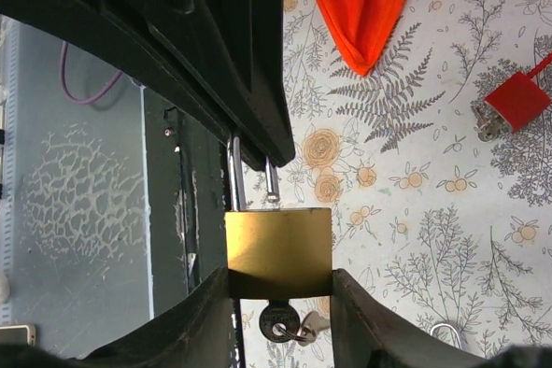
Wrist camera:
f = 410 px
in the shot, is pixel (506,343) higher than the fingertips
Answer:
no
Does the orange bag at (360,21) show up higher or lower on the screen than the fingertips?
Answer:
higher
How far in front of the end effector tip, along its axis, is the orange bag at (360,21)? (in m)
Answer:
0.31 metres
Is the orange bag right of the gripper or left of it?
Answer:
right
